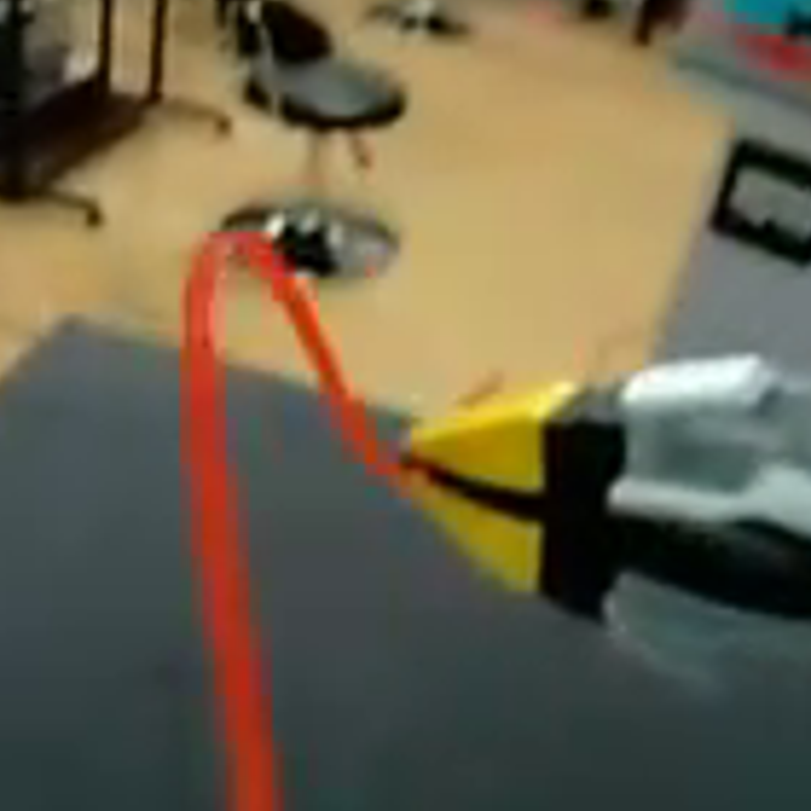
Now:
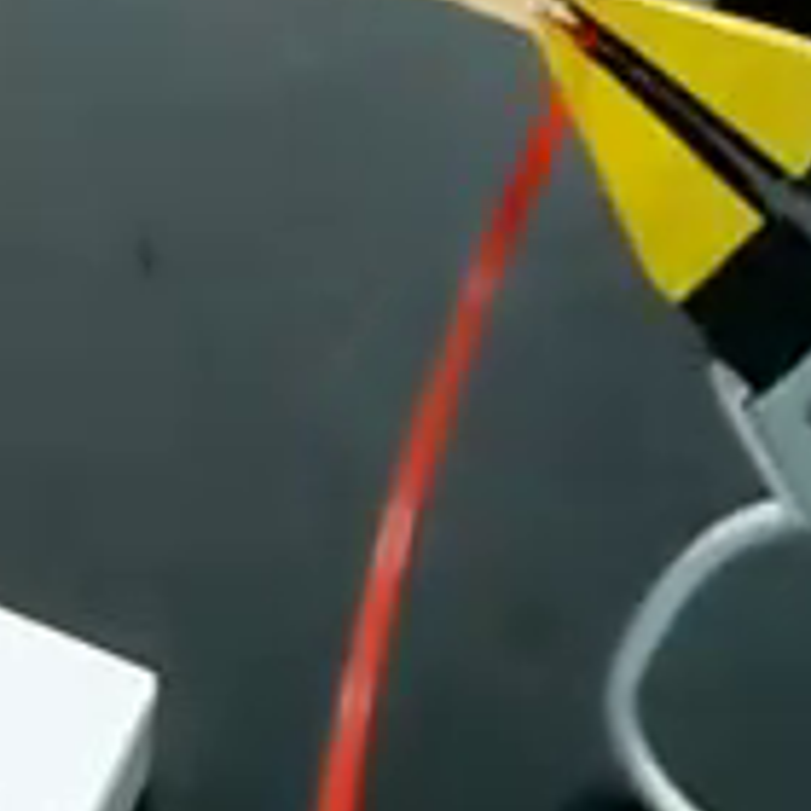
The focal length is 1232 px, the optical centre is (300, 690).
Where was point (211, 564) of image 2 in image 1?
out of view
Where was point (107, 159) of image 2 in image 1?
[124, 580]
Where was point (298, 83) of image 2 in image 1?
[302, 510]
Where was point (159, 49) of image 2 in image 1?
[172, 478]
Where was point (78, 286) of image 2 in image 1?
[97, 698]
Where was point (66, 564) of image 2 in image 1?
out of view
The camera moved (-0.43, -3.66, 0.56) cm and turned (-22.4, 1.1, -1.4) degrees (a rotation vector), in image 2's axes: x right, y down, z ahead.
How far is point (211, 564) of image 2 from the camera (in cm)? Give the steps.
Match in image 1: out of view, so can't triangulate
Depth by eye ~ 48.4 cm
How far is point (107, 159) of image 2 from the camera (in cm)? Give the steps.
Match in image 1: (124, 580)
Lens distortion: too large to triangulate
Depth by eye ~ 54.4 cm
